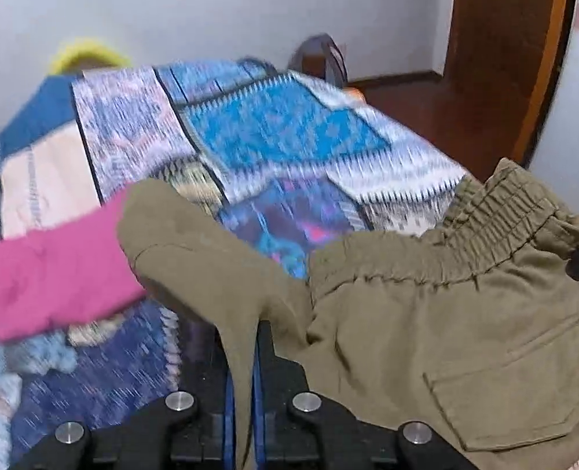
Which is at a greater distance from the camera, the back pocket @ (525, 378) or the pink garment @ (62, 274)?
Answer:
the pink garment
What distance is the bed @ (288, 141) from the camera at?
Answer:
48.9 cm
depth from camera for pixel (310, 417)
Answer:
7.0 cm
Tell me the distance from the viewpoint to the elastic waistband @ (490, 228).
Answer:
21.4 cm
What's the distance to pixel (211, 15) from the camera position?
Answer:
124.7 cm
